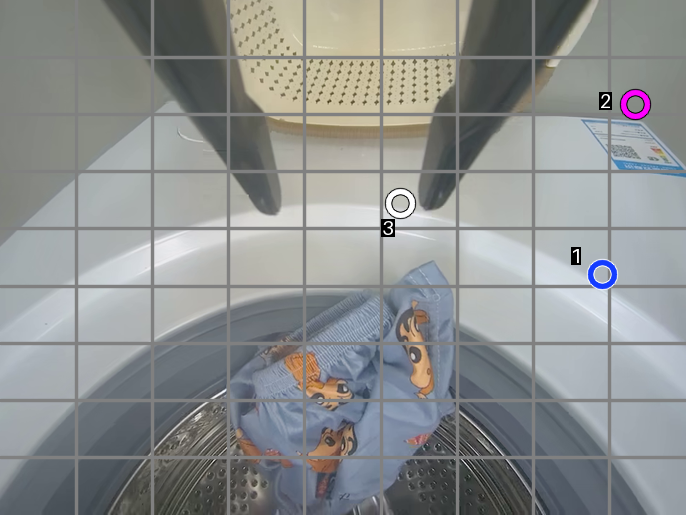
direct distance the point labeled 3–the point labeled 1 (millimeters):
145
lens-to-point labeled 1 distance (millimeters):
223
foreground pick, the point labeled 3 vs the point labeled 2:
point labeled 3
